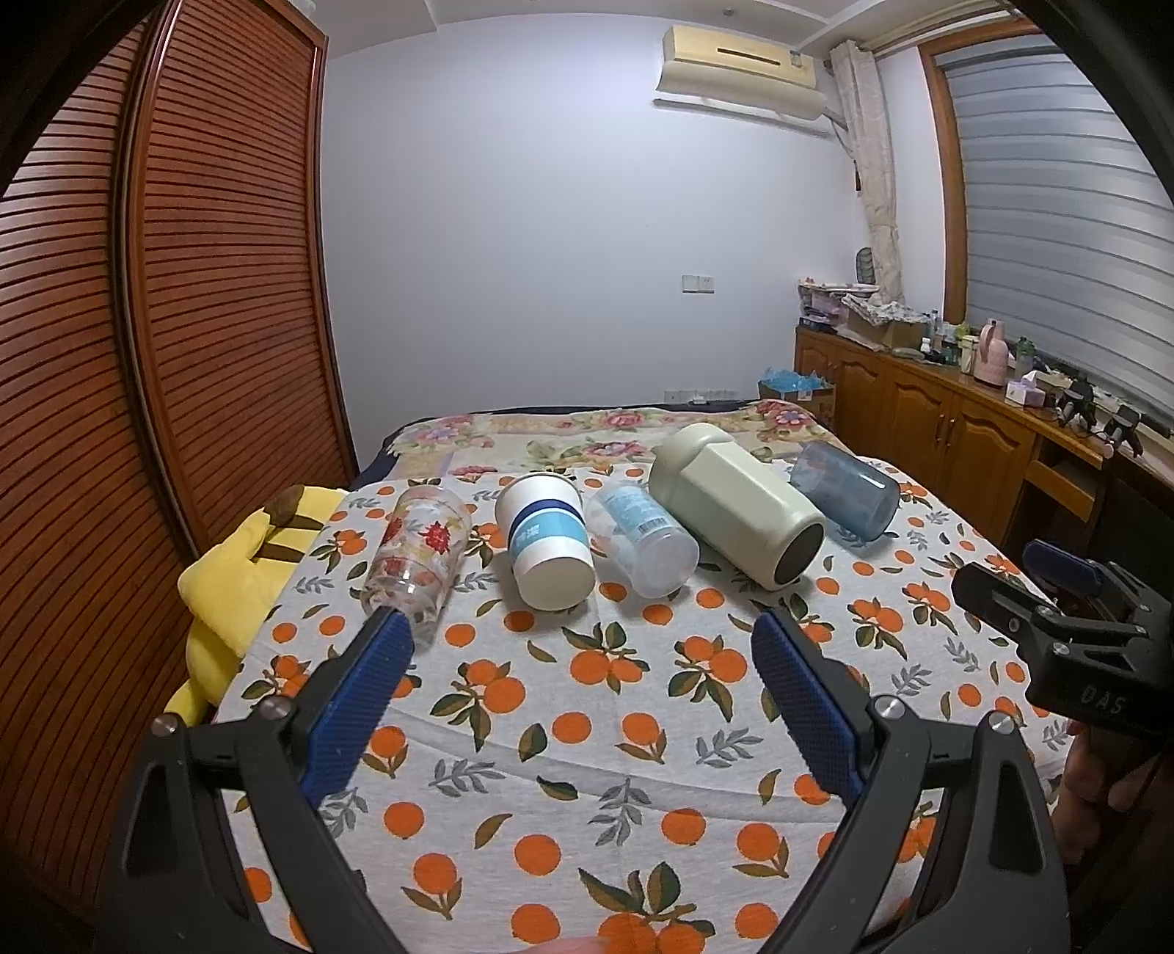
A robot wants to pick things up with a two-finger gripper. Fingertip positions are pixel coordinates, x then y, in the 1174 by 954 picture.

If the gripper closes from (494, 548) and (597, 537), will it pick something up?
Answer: Yes

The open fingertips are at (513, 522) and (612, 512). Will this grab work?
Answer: No

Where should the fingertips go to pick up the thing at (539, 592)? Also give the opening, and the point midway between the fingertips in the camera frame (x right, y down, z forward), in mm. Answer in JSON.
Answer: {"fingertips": [[492, 549], [599, 534]], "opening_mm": 79, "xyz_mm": [-27, 38, 321]}

